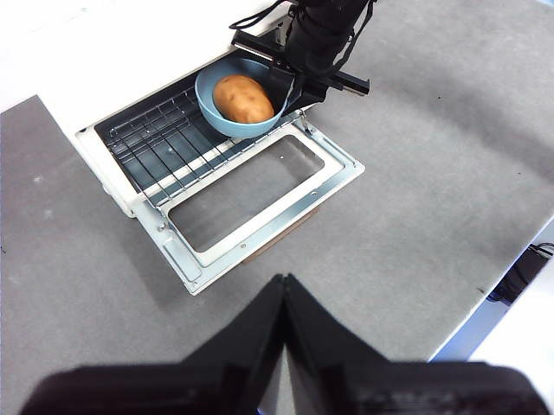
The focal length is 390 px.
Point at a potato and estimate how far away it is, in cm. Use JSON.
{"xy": [241, 98], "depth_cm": 51.4}
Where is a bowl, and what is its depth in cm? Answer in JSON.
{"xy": [222, 68], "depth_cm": 53.8}
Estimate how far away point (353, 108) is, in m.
0.68
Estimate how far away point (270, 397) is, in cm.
10.0
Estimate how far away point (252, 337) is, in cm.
8.8
